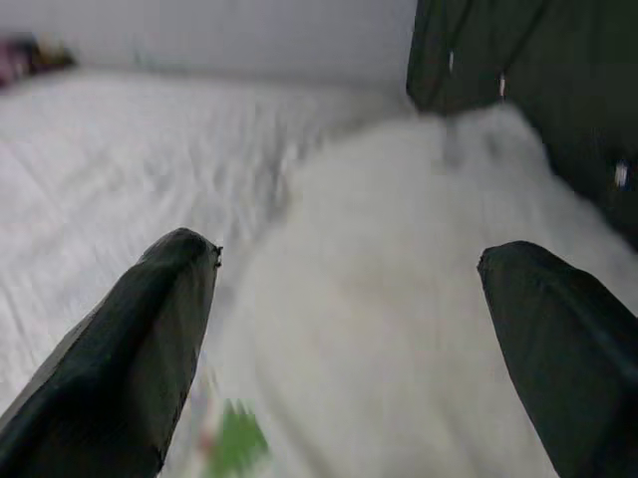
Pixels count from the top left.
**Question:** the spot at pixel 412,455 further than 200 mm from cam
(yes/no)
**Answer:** no

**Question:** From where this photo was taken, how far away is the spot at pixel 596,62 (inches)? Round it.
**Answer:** The camera is 15 in from the spot at pixel 596,62.

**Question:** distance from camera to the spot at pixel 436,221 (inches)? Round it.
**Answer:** About 11 in.

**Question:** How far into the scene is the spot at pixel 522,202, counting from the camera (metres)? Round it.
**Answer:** 0.29 m, roughly.

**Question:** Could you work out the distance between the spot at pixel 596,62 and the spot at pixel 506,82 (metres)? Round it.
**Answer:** It's about 0.18 m.

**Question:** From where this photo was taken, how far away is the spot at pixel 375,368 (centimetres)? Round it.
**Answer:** Somewhere near 20 cm.

